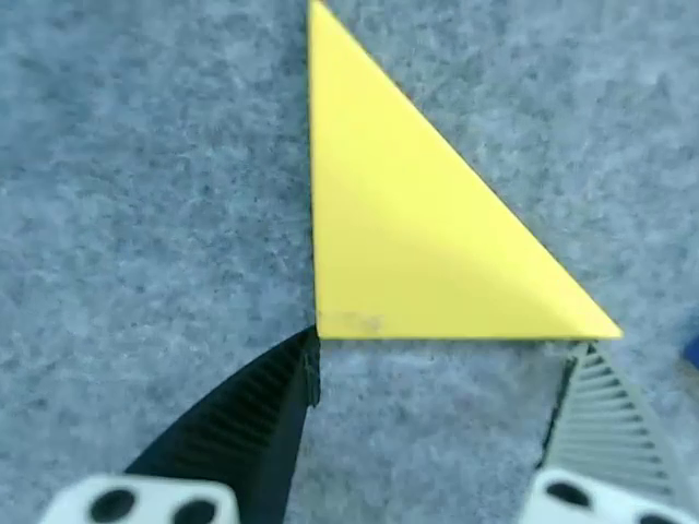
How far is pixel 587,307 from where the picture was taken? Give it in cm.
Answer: approx. 10.9 cm
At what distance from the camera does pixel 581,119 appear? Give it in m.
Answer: approx. 0.101 m
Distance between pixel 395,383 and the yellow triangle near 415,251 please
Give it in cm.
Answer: approx. 4.1 cm
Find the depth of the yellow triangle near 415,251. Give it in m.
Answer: approx. 0.103 m
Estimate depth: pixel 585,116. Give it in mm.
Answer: approx. 101 mm
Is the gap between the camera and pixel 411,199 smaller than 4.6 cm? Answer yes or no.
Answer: no
